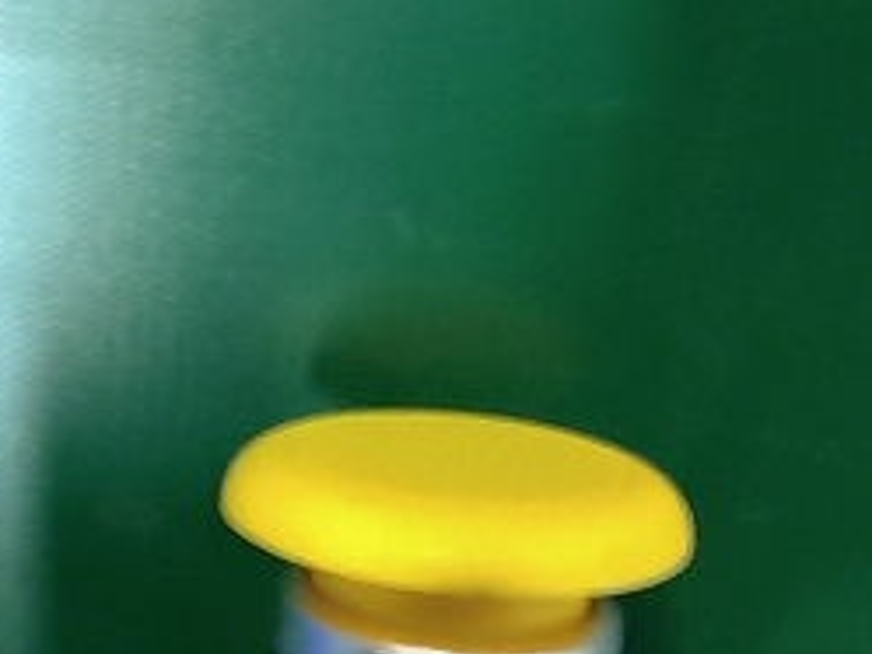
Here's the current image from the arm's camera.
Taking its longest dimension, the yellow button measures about 4.3 centimetres.
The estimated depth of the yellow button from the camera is 14.0 centimetres.
